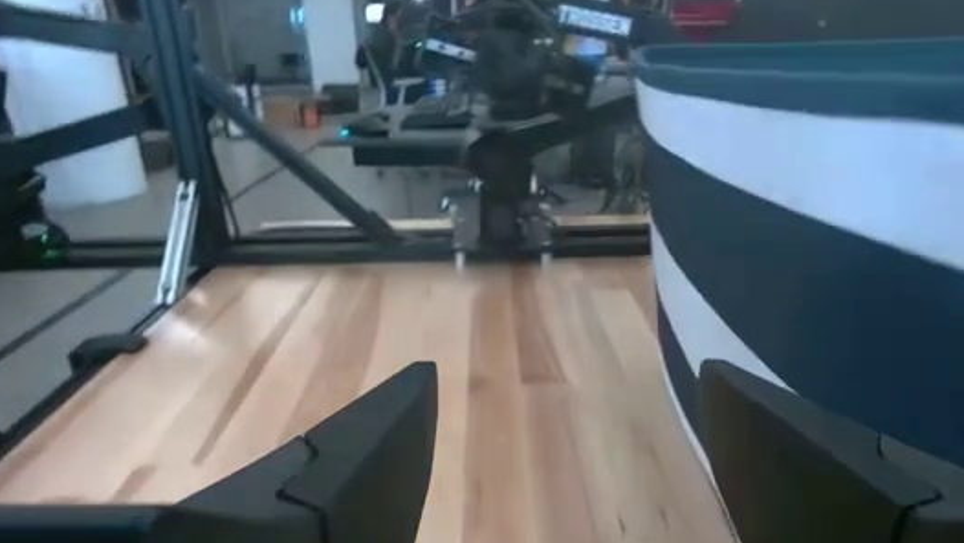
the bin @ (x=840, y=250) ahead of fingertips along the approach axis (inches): 2.5
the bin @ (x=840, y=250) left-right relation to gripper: right
